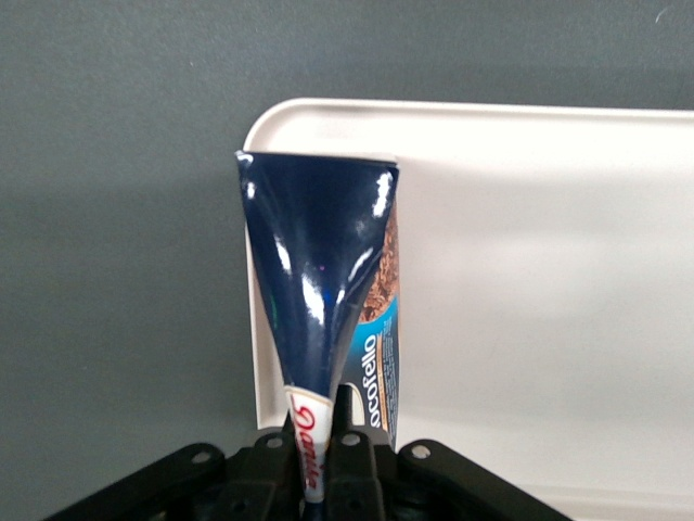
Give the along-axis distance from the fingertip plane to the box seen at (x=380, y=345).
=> around 8 mm
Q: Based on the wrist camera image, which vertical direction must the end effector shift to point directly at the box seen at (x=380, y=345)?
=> up
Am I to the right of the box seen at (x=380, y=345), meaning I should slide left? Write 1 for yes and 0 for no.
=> 0
